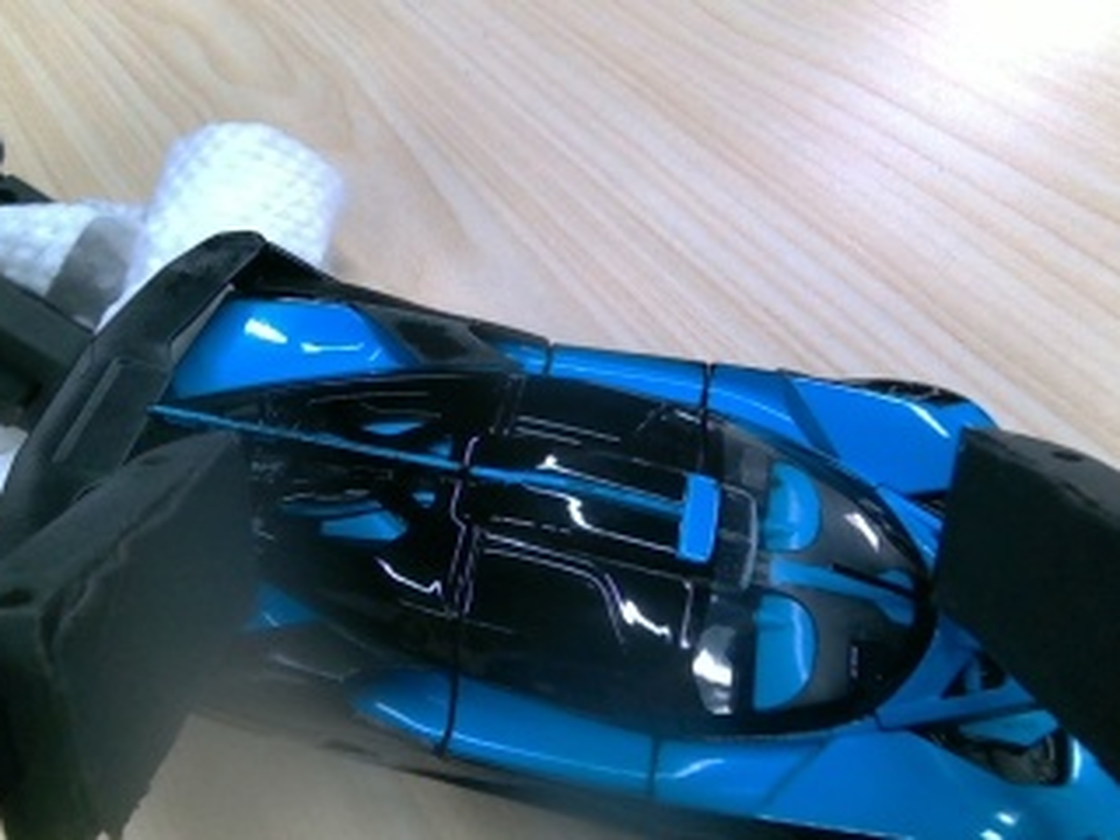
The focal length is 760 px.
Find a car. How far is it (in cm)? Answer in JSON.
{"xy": [600, 540], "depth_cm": 8.9}
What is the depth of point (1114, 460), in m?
0.131
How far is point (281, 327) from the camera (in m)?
0.115
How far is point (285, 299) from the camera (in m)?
0.117
